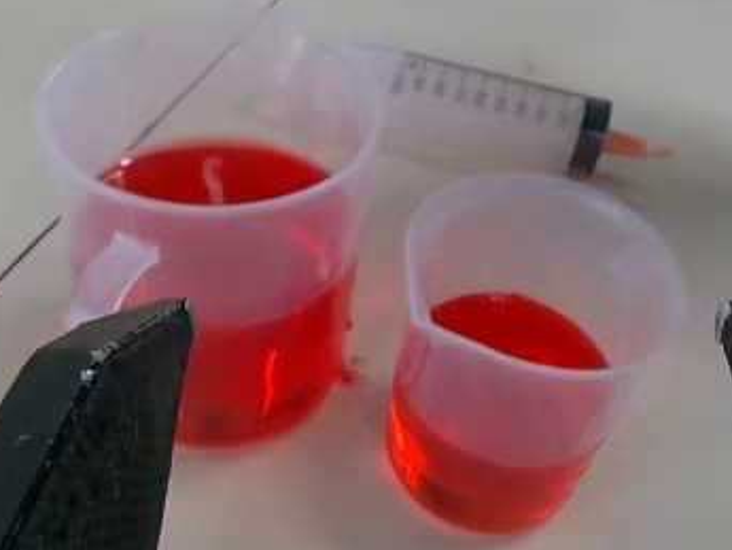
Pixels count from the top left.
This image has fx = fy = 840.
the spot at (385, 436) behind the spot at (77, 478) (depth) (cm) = 21.7
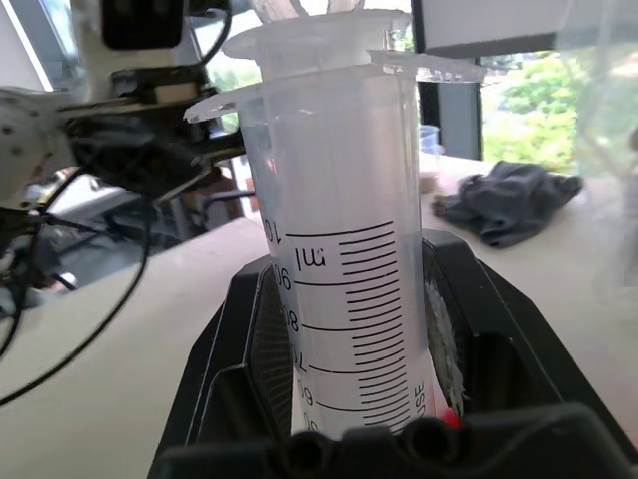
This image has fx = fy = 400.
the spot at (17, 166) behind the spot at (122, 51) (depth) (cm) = 4.7
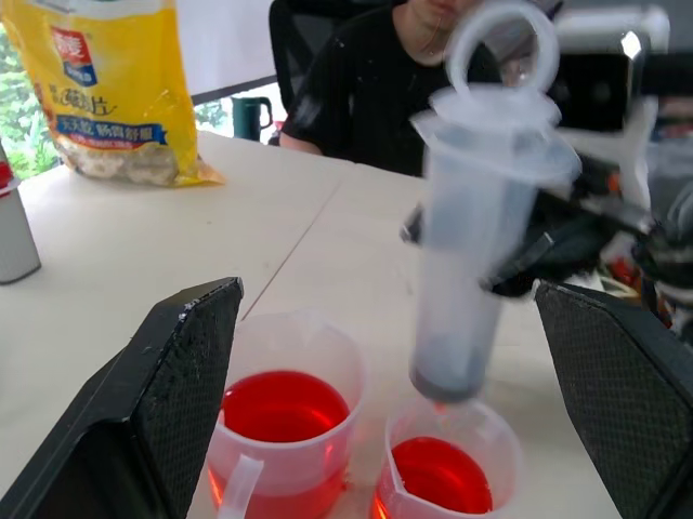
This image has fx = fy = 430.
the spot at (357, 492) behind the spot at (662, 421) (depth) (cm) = 22.4
